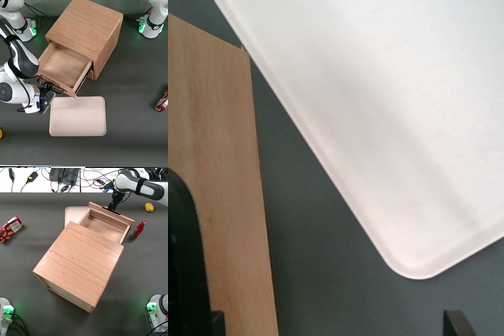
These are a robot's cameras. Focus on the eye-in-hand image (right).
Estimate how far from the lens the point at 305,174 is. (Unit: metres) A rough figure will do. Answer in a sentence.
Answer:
The estimated depth of the point at 305,174 from the camera is 0.38 m.
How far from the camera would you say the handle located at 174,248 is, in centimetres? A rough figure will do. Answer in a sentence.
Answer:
The handle located at 174,248 appears at a camera distance of 10 cm.
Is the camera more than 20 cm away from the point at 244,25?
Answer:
yes
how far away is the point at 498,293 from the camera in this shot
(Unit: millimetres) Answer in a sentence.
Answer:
The distance from the camera to the point at 498,293 is 317 mm.
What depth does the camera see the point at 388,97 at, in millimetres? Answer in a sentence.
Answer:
The z-distance from the camera to the point at 388,97 is 342 mm.
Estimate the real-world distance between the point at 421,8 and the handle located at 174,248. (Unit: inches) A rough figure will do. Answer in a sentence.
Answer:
Measured in 3D, the distance from the point at 421,8 to the handle located at 174,248 is 12 in.
